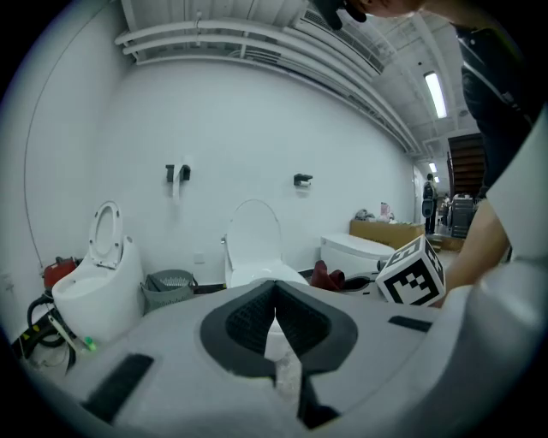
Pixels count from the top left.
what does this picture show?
it's a wide fisheye view past a gripper's jaws of a white room with toilets along the wall and a person's arm on the right.
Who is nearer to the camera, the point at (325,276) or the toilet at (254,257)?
point at (325,276)
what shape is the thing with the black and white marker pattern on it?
it's shaped like a cube.
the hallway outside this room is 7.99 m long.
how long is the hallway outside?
7.99 m
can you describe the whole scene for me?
a gripper with dark jaws fills the bottom of a fisheye view, facing a plain white wall with several white toilets in front of it and a grey basket between two of them. someone is leaning in on the right near a cube with black and white markers. pipes run along the ceiling, and another person stands further back on the right.
